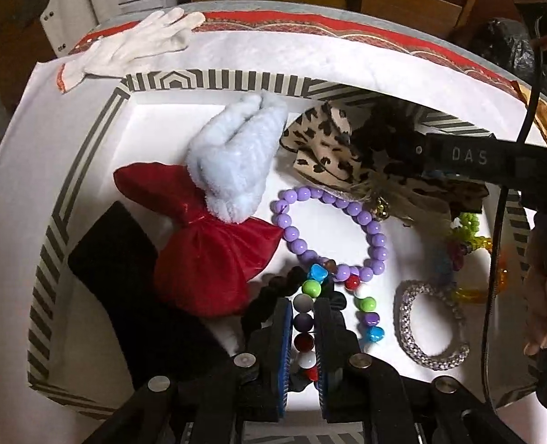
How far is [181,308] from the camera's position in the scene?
0.12 metres

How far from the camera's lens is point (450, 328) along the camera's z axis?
14.9cm

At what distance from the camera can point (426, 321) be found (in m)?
0.15

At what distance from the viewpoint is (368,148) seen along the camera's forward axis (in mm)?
187

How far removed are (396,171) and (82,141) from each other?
0.21m

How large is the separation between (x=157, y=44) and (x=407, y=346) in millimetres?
366

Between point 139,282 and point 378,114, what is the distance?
0.20 metres

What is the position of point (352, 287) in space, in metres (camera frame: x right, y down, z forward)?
(0.046, 0.039, 0.154)

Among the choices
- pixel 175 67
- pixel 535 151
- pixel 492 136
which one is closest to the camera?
pixel 535 151

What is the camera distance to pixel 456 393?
0.05 metres

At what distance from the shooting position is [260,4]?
324 millimetres

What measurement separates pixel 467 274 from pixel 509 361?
0.08 m

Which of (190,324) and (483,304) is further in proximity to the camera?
(483,304)

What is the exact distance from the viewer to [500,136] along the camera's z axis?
253mm

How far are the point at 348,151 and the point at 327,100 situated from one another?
6.5 cm

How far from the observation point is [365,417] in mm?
58

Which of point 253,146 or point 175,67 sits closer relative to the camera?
point 253,146

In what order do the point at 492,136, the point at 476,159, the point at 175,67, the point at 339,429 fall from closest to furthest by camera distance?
the point at 476,159 < the point at 339,429 < the point at 492,136 < the point at 175,67

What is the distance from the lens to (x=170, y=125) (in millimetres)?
199

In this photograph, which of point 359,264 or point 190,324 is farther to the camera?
point 359,264

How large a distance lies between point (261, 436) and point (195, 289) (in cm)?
7.8

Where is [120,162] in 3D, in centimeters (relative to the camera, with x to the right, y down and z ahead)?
(-11.6, -4.5, 18.3)

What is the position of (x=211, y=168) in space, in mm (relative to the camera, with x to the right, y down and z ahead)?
(-28, -24, 122)
